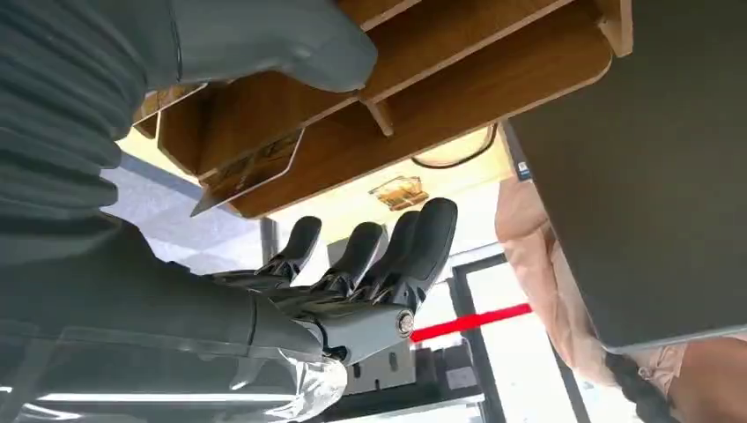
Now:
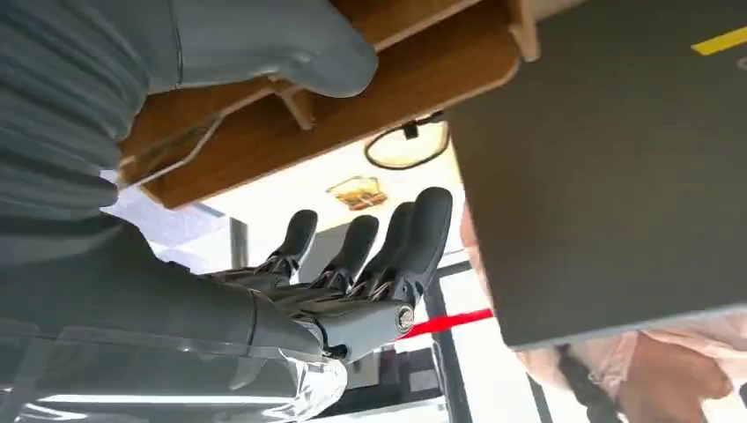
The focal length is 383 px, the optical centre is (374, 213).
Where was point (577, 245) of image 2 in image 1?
[671, 243]
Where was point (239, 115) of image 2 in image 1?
[312, 123]
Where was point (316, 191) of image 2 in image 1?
[360, 193]
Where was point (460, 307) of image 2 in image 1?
[490, 305]
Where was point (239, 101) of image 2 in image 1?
[323, 111]
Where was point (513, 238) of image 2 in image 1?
[598, 237]
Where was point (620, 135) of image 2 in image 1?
[707, 128]
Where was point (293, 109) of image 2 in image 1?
[377, 117]
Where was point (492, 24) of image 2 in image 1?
[580, 20]
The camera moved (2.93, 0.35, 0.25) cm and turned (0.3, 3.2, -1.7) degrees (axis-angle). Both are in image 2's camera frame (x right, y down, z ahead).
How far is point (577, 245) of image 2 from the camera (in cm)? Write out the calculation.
Match in image 1: (671, 243)
Lens distortion: small
Corrected for the turn = (671, 243) rotated by (-0.3, -3.2, 1.7) degrees = (637, 252)
Disparity in x = 637 - 577 = 60 px
Pixels from centre = 637 - 374 = 263 px
Depth = (focal length · move right - pixels from centre · move ahead) / disparity = (383 · 2.93 - 263 · 0.25) / 60 = (1122.19 - 65.75) / 60 = 1056.44 / 60 = 17.6 cm
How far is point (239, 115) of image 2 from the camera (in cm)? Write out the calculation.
Match in image 1: (312, 123)
Lens distortion: small
Corrected for the turn = (312, 123) rotated by (-0.3, -3.2, 1.7) degrees = (293, 122)
Disparity in x = 293 - 239 = 54 px
Pixels from centre = 293 - 374 = -81 px
Depth = (focal length · move right - pixels from centre · move ahead) / disparity = (383 · 2.93 - (-81) · 0.25) / 54 = (1122.19 - (-20.25)) / 54 = 1142.44 / 54 = 21.2 cm
